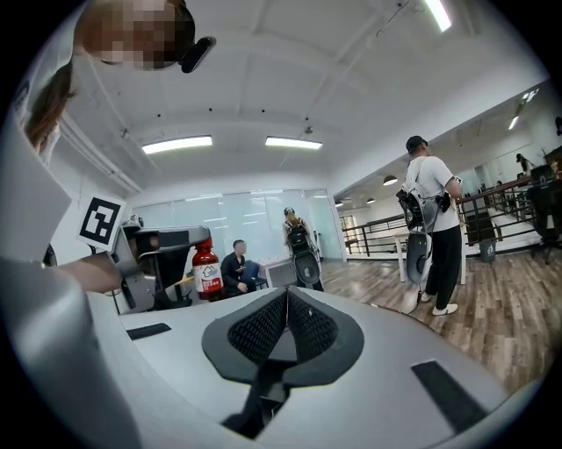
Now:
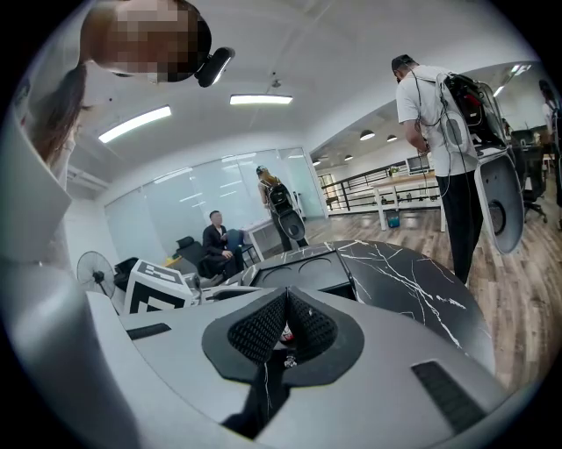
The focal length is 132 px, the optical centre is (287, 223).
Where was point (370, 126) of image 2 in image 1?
[393, 171]
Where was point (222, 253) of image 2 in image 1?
[238, 285]
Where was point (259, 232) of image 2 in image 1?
[275, 270]
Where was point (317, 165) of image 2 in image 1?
[339, 206]
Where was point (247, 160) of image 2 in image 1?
[273, 195]
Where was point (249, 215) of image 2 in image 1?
[267, 248]
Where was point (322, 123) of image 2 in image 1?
[348, 168]
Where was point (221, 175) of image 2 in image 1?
[247, 205]
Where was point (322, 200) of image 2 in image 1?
[342, 242]
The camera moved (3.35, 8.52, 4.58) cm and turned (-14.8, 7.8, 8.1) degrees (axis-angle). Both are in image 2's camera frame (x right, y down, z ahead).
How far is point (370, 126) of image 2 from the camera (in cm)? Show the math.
Same point in image 1: (393, 171)
Lens distortion: too large to triangulate
Estimated depth: about 348.6 cm
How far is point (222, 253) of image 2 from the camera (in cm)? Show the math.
Same point in image 1: (238, 285)
Lens distortion: small
Corrected for the turn = (238, 285) rotated by (14.8, -7.8, -8.1) degrees = (229, 256)
Disparity in x = 229 - 222 = 7 px, too small to triangulate
Estimated depth: about 178.4 cm
